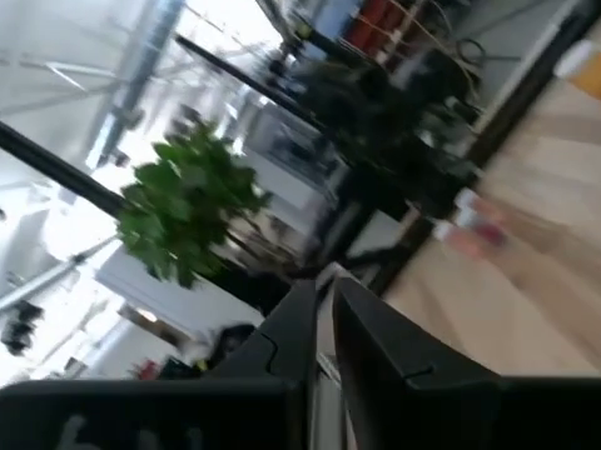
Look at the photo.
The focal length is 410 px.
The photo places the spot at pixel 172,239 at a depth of 58.3 centimetres.
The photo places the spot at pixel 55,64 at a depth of 345.2 centimetres.
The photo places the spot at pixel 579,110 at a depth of 54.2 centimetres.
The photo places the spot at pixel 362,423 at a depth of 8.5 centimetres.
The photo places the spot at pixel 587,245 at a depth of 39.3 centimetres.
